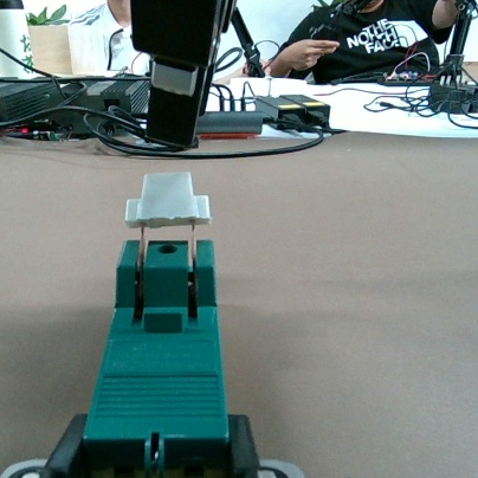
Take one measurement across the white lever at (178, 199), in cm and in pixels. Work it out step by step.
True size ≈ 3.8 cm
Edges: (127, 202), (207, 198)
Apparent size = √((207 - 127)² + (202 - 198)²) = 80 px
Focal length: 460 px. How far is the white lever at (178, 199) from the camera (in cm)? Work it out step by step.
Distance = focal length × true size / apparent size = 460 × 3.8 / 80 = 21.9 cm
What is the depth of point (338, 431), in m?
0.171
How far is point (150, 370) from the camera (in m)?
0.156
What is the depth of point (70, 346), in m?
0.221
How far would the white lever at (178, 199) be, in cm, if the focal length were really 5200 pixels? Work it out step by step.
Distance = focal length × true size / apparent size = 5200 × 3.8 / 80 = 247.0 cm
